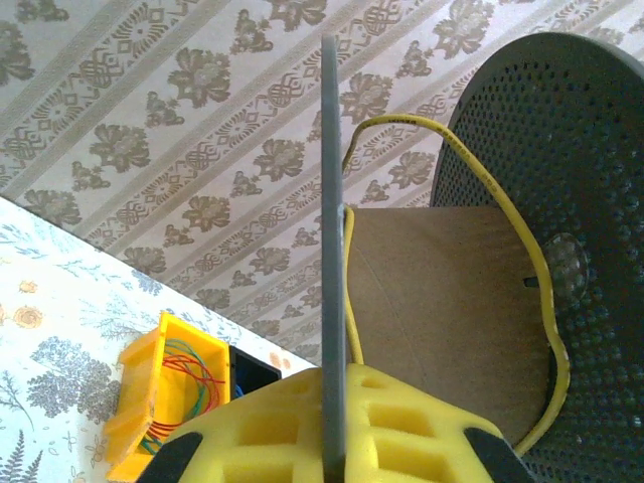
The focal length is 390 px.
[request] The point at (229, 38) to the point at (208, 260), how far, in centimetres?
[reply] They're about 33.7 centimetres apart.
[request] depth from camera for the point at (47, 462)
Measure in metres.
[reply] That's 0.375 metres.
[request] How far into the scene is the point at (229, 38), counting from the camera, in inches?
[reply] Maybe 16.2 inches.
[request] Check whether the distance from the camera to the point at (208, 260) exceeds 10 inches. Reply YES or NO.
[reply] YES
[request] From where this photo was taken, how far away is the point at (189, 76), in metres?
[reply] 0.431 metres.
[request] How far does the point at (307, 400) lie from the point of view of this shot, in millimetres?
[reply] 74 millimetres.
